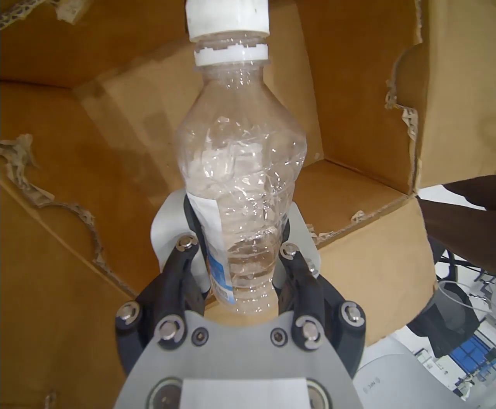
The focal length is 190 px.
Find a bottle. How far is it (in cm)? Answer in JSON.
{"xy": [240, 154], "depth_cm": 7.7}
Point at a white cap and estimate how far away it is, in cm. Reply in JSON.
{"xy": [226, 19], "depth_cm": 6.3}
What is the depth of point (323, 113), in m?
0.266
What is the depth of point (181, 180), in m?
0.282
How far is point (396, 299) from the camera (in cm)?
18.8
